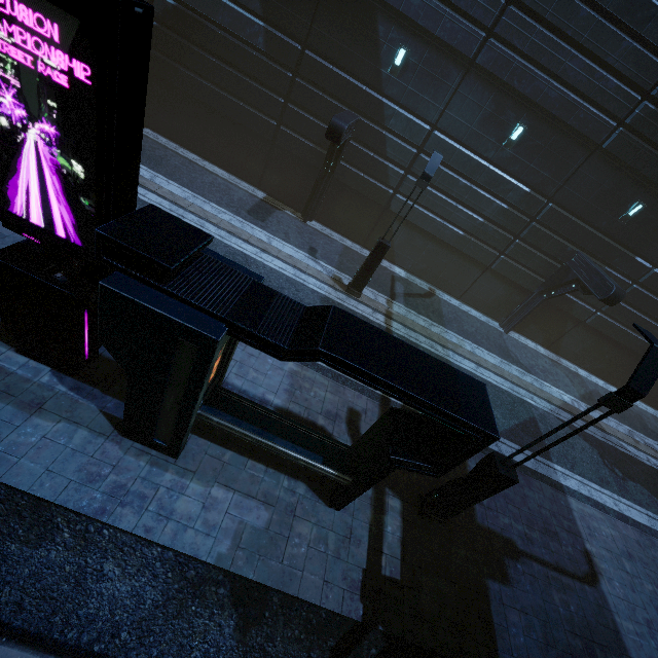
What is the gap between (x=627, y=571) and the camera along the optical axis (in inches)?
370

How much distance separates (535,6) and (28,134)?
15.2 m

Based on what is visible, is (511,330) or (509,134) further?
(511,330)

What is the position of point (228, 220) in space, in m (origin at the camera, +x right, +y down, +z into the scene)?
(-3.99, -4.32, 13.11)

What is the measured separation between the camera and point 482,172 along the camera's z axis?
14.1 m

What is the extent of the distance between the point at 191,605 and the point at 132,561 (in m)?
1.21

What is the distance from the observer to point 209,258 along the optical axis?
5.07m

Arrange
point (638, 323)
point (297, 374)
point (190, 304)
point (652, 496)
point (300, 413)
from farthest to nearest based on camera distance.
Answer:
point (638, 323) → point (652, 496) → point (297, 374) → point (300, 413) → point (190, 304)

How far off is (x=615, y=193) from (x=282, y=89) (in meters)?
14.6

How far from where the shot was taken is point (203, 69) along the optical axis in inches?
542

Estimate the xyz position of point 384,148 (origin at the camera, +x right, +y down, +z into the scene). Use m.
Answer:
(2.38, -7.81, 14.23)

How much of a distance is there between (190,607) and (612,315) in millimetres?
20764

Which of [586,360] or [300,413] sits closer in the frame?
[300,413]

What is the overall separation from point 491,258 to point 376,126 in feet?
26.7

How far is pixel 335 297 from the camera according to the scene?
41.4 feet

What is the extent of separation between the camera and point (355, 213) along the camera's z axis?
53.4 ft

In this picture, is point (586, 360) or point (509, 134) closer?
point (509, 134)

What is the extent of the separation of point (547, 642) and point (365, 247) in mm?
15286

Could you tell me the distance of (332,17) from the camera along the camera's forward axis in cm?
1225

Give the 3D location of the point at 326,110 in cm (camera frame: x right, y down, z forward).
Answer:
(-11, -917, 1380)

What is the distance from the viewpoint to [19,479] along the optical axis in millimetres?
5031

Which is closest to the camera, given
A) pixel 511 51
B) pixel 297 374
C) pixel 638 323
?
pixel 297 374

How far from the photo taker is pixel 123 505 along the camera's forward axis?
5.38 meters
